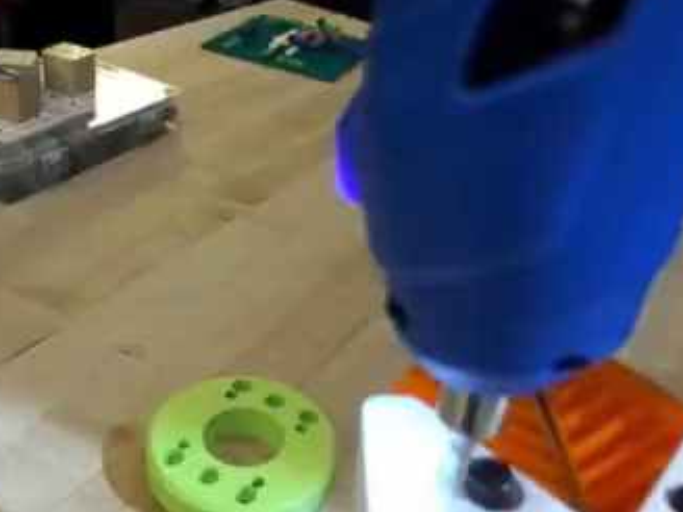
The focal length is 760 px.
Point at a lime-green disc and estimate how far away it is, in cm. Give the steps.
Pixel: (240, 500)
Endpoints: (146, 457), (334, 457)
Apparent span = 334 - 146 = 188 px
Real span: about 8.5 cm
Depth = focal length * real span / apparent span = 760 * 8.5 / 188 = 34.4 cm
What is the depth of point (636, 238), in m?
0.08
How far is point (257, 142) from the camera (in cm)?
66.2
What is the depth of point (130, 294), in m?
0.46
